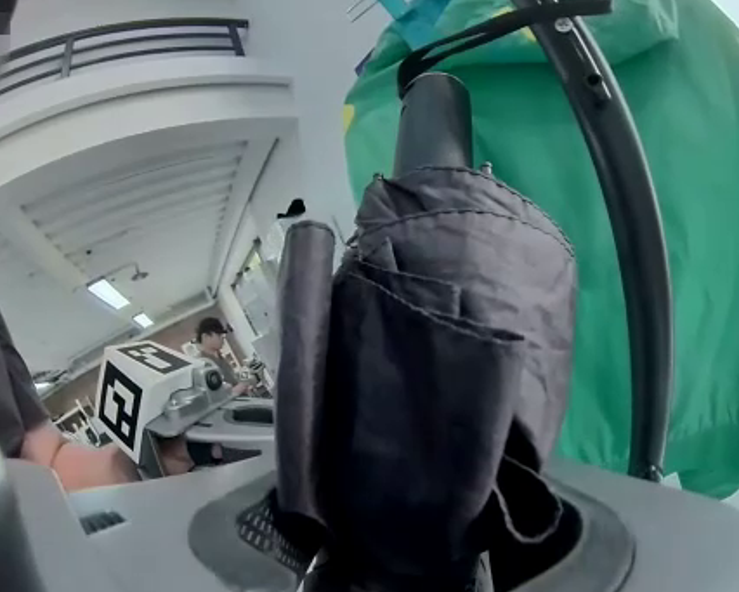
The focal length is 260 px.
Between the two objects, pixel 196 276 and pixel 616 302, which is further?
pixel 196 276

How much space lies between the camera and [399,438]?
6.3 cm

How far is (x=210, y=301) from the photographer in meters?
4.466

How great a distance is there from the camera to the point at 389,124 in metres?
0.253

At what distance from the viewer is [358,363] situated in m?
0.068

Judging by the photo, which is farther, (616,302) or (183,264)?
(183,264)

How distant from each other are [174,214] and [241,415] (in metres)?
3.195

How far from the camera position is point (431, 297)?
65mm

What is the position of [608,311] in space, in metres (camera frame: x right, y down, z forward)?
(0.220, 0.010, 0.183)

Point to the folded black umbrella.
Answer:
[438, 351]

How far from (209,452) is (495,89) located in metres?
0.373

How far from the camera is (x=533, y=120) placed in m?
0.184

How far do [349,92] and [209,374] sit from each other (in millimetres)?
348

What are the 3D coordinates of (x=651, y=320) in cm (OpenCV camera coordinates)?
(13.4, 0.9, 8.3)

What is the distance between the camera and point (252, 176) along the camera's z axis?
7.710ft

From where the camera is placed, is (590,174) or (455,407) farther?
(590,174)

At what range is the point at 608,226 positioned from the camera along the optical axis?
6.70 inches

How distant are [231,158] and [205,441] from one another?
2696mm
